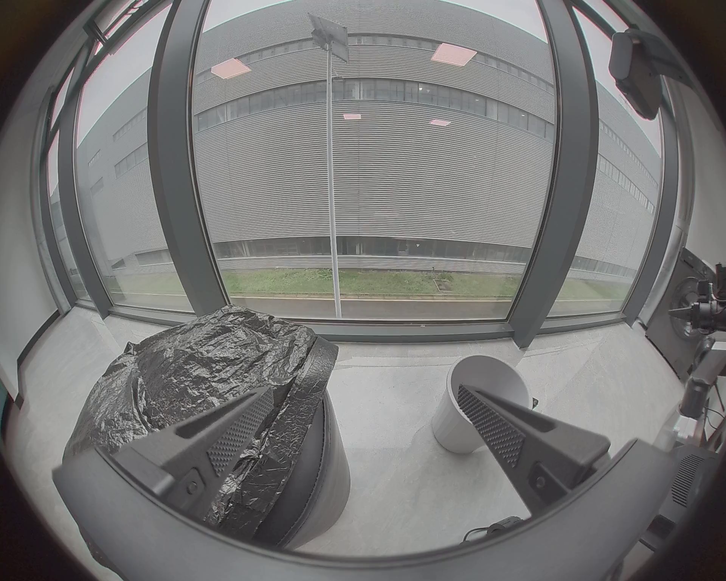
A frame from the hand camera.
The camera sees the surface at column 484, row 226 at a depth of 26 in.
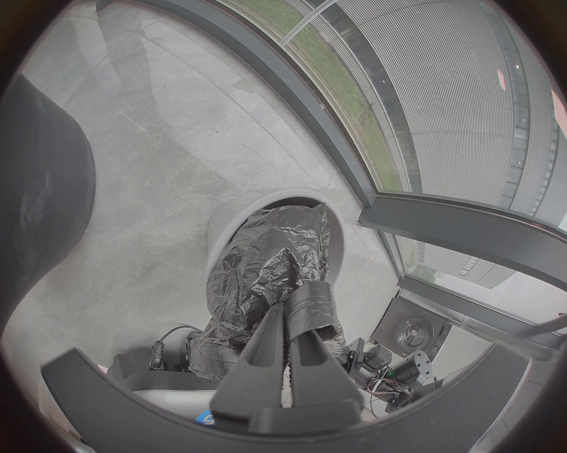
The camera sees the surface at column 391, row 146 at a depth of 16 in.
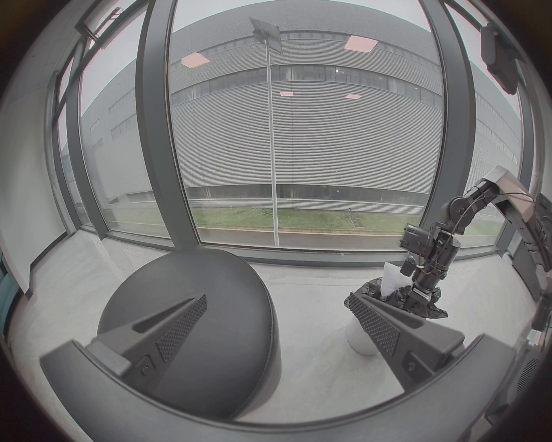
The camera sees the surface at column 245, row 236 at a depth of 35 in.
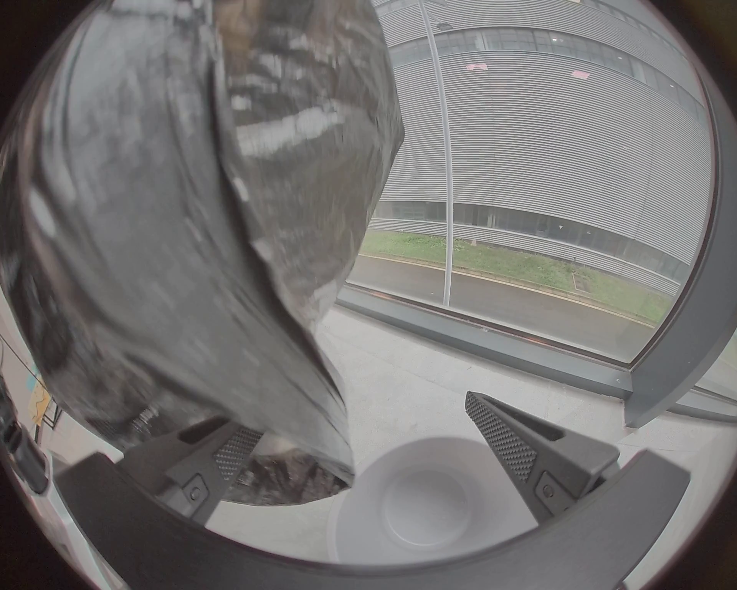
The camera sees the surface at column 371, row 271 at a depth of 27 in.
